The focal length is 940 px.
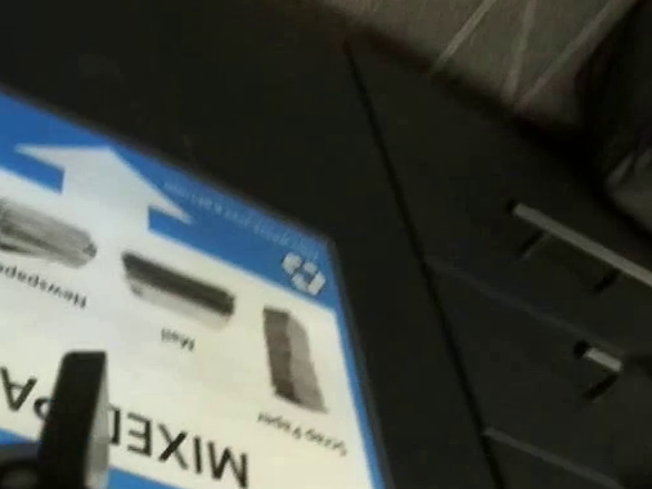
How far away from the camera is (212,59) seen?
621 mm

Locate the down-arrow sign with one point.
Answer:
(46,301)

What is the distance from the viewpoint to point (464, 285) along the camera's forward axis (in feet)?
1.981

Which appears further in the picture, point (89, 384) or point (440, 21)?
point (440, 21)

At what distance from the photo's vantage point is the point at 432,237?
62.5 centimetres

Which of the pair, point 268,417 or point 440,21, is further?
point 440,21

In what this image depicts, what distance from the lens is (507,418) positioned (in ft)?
1.704

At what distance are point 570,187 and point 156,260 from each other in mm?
548

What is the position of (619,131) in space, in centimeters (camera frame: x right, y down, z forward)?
(25.8, -10.1, 89.4)

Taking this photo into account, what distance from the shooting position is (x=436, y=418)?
477mm

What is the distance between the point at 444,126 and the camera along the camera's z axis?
2.621 ft

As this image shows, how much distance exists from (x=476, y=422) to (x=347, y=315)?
0.281 ft

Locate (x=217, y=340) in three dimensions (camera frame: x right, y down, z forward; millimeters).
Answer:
(-48, 42, 410)

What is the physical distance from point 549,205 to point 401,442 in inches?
16.43

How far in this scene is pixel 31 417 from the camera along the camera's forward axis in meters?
0.314

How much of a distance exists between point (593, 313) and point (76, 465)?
61.6 centimetres

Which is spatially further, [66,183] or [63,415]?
[66,183]

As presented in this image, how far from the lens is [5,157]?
40.7 centimetres
